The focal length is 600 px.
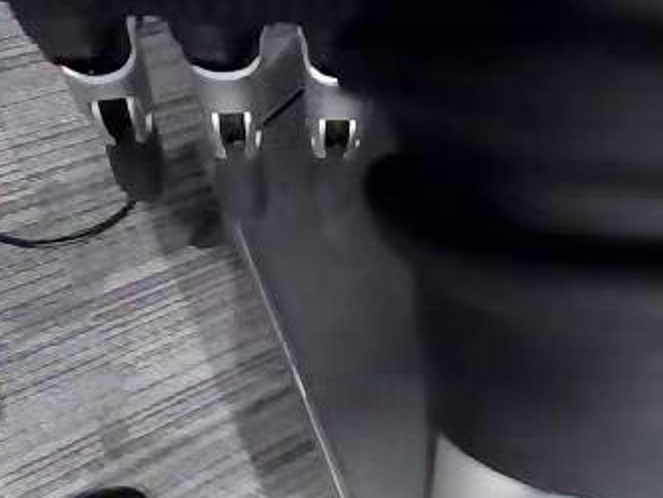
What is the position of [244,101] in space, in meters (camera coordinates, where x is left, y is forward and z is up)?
(0.027, 0.194, 0.046)

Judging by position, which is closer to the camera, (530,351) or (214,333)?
(530,351)

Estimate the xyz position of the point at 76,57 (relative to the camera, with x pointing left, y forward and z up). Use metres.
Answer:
(0.050, 0.120, 0.037)

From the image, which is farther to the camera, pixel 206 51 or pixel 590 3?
pixel 206 51

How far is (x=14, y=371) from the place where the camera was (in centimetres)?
52.6

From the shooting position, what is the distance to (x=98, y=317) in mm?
560

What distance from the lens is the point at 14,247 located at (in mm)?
534

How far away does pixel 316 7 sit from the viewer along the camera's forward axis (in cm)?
6.3

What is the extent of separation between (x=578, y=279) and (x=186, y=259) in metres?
0.578

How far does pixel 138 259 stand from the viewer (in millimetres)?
580

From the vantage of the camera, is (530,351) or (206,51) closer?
(530,351)

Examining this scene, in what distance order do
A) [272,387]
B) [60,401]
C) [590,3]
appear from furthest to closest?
1. [272,387]
2. [60,401]
3. [590,3]

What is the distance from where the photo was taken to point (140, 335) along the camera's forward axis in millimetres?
575

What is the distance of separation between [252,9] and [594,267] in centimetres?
4.7

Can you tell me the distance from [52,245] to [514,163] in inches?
22.32

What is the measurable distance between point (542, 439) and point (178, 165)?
58.9cm

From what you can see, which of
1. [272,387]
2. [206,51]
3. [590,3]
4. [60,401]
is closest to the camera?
[590,3]

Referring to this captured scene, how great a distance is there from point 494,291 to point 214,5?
0.157 ft

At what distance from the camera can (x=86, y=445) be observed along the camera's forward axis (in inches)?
21.52

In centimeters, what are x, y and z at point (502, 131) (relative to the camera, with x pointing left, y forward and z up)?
(-1.3, 4.9, 0.9)

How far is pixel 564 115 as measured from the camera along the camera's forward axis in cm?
4.6

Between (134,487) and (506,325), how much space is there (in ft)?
1.958

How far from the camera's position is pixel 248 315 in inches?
24.51
